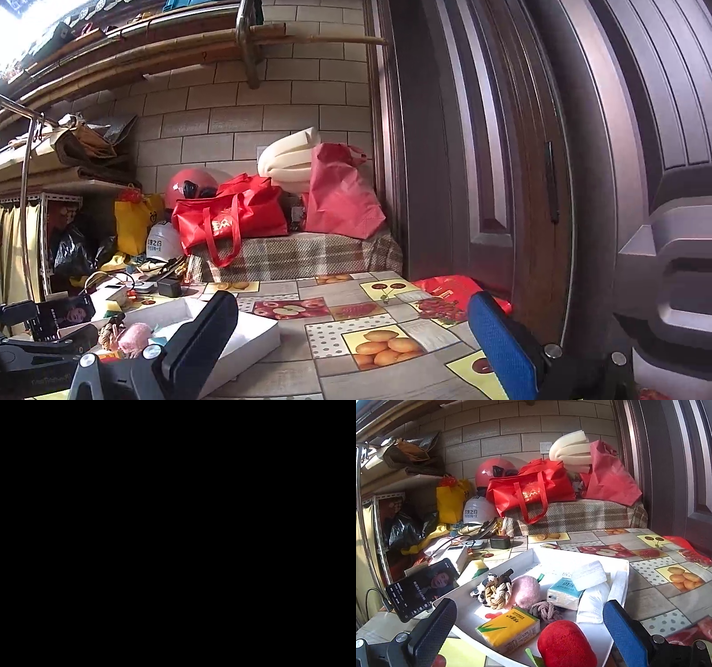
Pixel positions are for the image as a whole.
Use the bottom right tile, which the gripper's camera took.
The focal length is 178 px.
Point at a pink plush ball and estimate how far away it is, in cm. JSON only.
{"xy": [527, 592], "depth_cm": 26.0}
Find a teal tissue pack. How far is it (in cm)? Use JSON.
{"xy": [565, 595], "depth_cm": 25.2}
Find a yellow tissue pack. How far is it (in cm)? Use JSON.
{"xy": [509, 629], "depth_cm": 20.2}
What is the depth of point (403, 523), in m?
0.830
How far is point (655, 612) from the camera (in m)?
0.231
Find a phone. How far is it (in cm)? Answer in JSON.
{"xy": [423, 589], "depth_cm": 28.5}
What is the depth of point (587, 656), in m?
0.131
